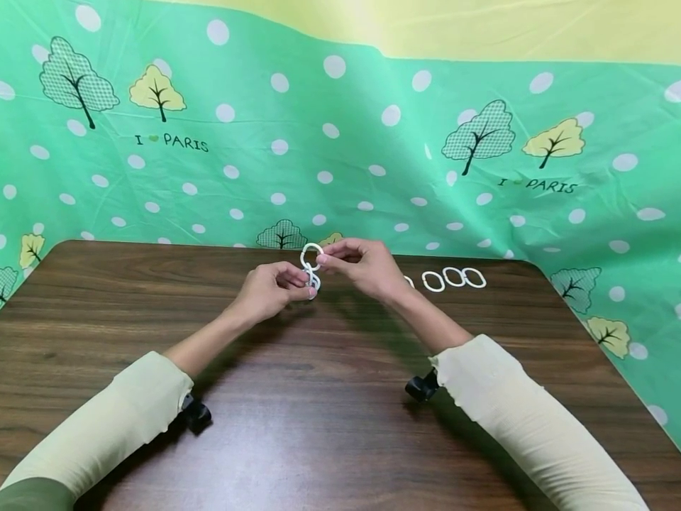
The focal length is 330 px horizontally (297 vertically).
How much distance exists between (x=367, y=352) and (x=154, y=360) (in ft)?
1.029

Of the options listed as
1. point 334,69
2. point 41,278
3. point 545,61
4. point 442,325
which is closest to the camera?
point 334,69

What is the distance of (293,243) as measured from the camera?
0.672m

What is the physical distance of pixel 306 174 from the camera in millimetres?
550

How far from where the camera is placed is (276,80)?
0.428 m

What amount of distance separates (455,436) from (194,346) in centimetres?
36.4

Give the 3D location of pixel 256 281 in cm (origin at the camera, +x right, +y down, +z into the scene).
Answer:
(-12.2, 4.3, 46.6)

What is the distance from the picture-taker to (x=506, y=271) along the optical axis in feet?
2.402

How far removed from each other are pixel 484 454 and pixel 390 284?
26.6 cm

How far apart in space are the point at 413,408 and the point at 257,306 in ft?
0.879

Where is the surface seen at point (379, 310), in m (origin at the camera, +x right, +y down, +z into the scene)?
(0.066, 0.106, 0.593)

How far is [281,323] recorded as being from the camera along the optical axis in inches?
21.57

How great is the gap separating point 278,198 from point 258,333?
0.261 m

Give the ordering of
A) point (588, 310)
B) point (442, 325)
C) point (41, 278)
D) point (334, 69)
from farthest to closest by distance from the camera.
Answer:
1. point (588, 310)
2. point (41, 278)
3. point (442, 325)
4. point (334, 69)

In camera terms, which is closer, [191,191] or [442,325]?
[442,325]

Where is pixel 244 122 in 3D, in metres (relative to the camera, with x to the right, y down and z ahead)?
(-0.140, -0.217, 0.468)

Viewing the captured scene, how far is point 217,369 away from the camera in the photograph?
465mm

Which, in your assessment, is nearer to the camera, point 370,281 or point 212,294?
point 370,281

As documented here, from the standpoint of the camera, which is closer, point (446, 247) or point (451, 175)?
point (451, 175)

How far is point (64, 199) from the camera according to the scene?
1.752 feet

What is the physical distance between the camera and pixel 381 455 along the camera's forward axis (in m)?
0.427

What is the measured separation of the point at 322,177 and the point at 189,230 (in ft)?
0.962

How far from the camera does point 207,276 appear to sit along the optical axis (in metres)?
0.595
